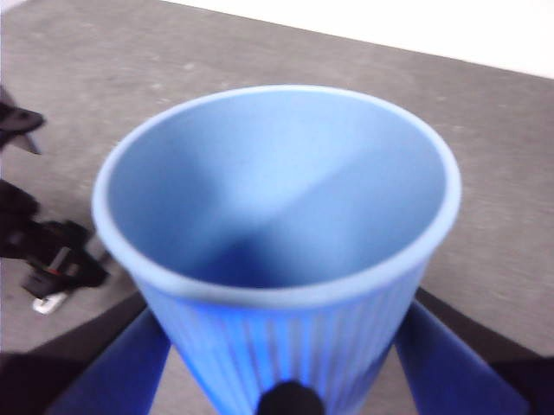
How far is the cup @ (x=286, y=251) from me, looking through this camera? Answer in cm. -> 14.1 cm.
